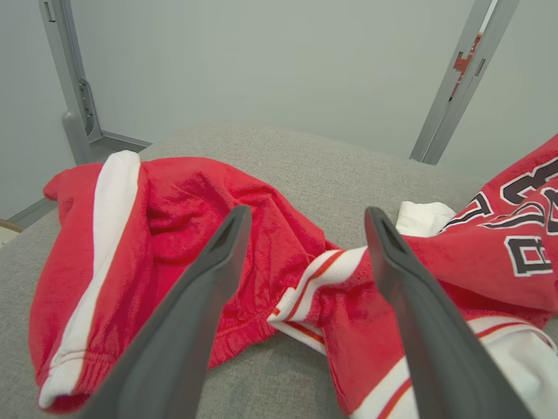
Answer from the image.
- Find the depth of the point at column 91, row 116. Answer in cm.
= 93.8
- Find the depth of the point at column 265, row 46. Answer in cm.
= 67.5
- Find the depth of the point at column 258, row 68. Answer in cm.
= 71.0
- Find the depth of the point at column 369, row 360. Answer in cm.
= 13.8
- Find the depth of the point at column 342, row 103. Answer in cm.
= 69.5
